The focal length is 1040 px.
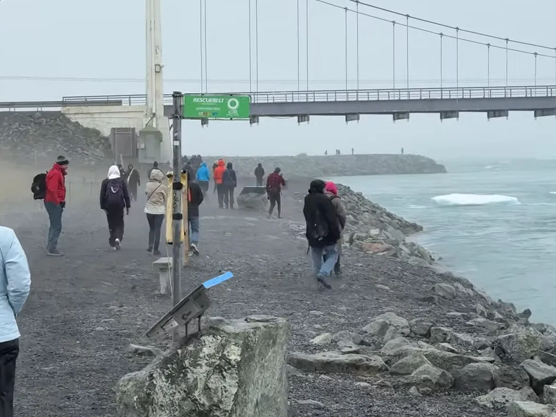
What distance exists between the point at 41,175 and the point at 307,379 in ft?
31.7

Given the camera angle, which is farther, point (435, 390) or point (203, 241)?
point (203, 241)

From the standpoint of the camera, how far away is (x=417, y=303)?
54.8 ft

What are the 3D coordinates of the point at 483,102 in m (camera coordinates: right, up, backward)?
(13.27, 6.83, -67.16)

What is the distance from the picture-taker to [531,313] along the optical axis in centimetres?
2102

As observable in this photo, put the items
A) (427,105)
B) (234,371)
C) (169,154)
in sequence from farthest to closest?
(427,105) > (169,154) > (234,371)

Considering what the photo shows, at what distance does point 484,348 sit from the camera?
12.2 m

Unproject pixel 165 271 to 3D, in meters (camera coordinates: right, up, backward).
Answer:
(-1.57, -0.88, -14.52)

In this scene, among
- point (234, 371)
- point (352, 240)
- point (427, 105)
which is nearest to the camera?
point (234, 371)

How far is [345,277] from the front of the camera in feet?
60.0

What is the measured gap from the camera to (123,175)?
30241 millimetres

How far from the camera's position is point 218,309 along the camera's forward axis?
1396cm

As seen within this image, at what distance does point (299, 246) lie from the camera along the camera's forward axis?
23890mm

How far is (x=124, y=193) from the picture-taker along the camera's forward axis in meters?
18.8

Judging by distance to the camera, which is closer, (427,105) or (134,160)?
(134,160)

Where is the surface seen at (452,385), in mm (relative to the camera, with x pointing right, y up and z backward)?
(1607, -1624, -9525)

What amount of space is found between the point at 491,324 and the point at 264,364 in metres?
8.72

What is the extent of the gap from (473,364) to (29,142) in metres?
52.6

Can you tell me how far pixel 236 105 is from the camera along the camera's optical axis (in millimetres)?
11710

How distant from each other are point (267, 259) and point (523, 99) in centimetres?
4904

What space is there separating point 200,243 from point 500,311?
6667 millimetres

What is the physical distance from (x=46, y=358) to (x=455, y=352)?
4305mm

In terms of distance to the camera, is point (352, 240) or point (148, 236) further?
point (352, 240)
